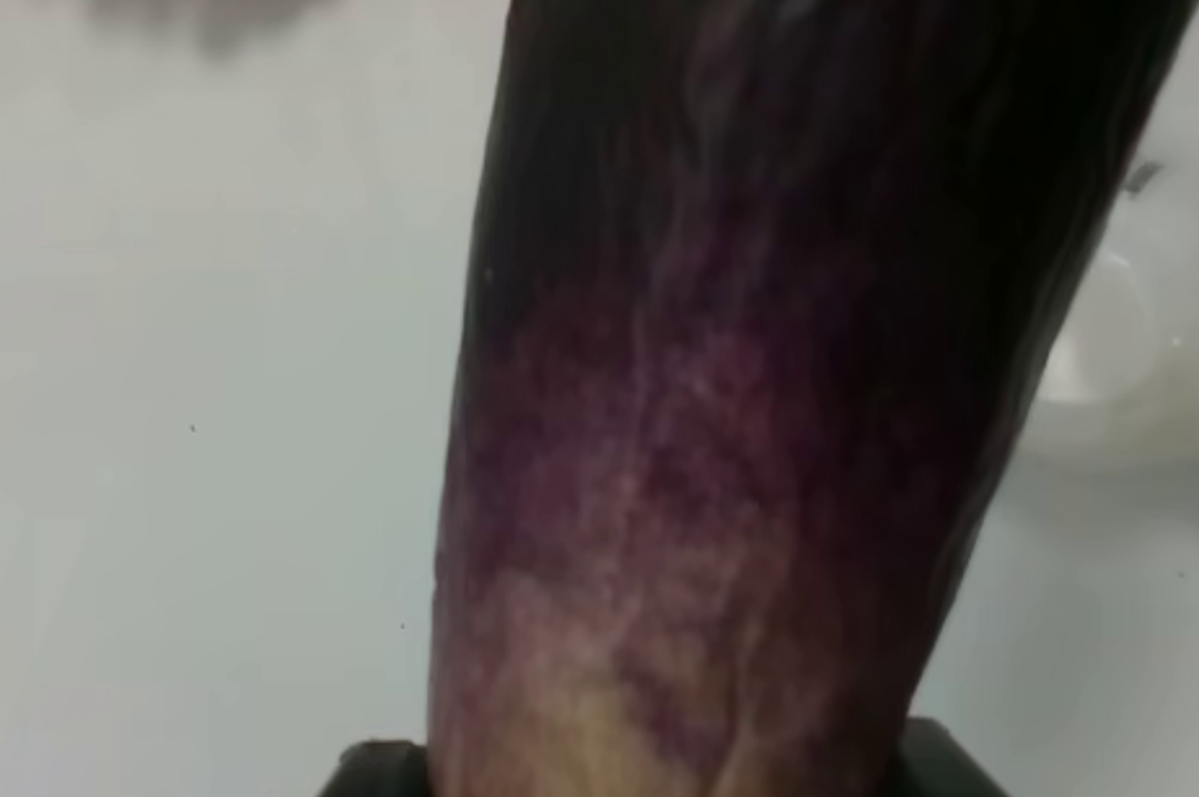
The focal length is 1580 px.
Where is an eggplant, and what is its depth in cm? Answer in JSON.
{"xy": [827, 99], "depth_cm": 7.6}
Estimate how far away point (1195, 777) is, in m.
0.32
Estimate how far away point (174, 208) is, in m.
0.42
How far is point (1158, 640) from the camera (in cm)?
32.1
